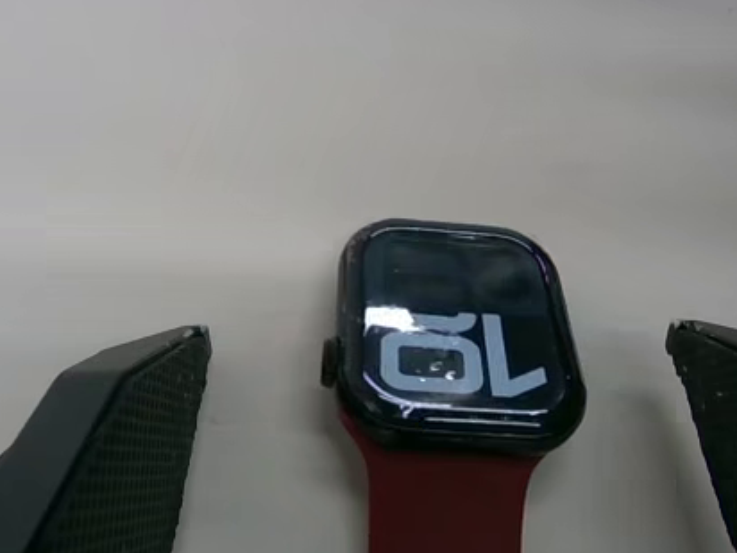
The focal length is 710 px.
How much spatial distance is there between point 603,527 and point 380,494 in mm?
33

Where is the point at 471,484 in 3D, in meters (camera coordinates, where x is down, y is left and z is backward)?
(0.027, -0.014, -0.092)

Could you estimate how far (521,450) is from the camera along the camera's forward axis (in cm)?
9.2

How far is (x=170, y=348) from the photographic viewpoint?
8.4 cm

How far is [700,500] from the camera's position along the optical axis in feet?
0.33

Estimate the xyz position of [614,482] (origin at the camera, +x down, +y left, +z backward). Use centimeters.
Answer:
(3.0, -3.6, -10.1)

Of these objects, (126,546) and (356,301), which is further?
(356,301)

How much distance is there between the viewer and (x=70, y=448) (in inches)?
2.56

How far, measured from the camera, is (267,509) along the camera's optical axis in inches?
3.71

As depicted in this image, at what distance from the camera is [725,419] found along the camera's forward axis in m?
0.09

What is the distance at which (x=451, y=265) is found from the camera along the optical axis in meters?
0.10

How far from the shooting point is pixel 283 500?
0.10 meters

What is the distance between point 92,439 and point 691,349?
0.240 ft

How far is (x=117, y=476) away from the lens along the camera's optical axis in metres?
0.07

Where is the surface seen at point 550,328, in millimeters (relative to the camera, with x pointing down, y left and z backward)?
(7, -26, -99)

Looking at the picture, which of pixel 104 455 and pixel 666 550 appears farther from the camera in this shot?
pixel 666 550

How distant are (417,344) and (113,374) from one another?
0.129 ft

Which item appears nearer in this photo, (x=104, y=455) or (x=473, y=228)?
(x=104, y=455)

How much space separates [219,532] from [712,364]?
0.07m
